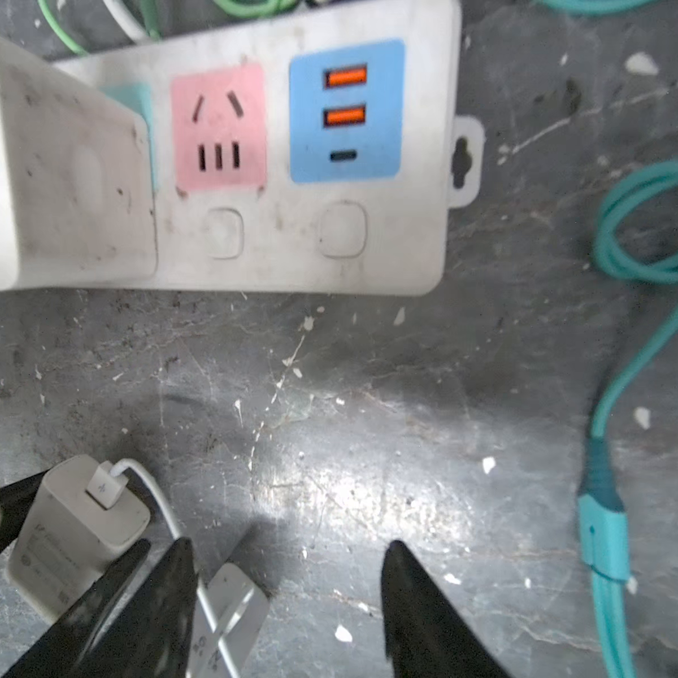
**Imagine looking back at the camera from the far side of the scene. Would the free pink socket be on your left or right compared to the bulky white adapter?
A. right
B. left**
B

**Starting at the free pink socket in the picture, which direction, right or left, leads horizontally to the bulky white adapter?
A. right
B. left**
B

